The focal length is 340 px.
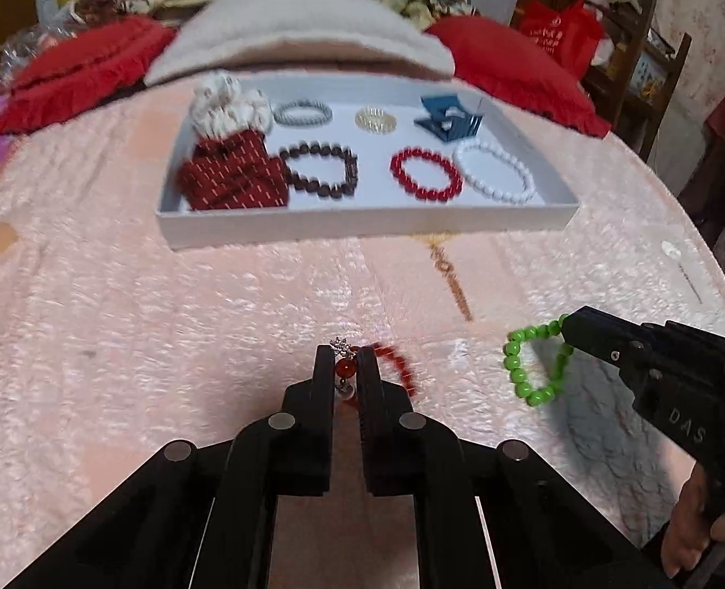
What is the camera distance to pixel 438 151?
300 mm

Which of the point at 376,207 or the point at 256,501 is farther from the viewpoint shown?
the point at 376,207

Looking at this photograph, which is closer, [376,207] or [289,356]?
[289,356]

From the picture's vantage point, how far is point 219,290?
186 millimetres

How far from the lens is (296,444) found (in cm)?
7.3

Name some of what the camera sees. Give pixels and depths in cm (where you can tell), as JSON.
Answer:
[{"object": "orange-red bead bracelet", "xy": [345, 369]}, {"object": "white tray", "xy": [363, 224], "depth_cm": 21.5}, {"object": "beige cushion", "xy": [304, 31], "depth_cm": 32.6}, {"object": "gold pendant chain", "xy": [450, 276]}]

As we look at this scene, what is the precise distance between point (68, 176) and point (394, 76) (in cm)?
42.9

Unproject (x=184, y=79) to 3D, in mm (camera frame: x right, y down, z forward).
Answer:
(-227, -276, 323)

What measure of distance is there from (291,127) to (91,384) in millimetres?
272

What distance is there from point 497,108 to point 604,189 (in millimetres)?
182

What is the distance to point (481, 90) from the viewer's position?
0.435 m

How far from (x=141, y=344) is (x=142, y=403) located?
0.035m

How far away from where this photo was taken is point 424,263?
0.222 metres

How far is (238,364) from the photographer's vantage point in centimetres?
16.5

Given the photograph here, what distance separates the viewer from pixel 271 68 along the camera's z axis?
0.369 meters

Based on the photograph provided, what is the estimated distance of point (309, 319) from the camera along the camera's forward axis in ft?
0.612

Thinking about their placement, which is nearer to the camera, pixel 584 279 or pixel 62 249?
pixel 62 249

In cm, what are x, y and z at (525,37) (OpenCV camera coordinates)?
(33.2, -49.6, 45.7)
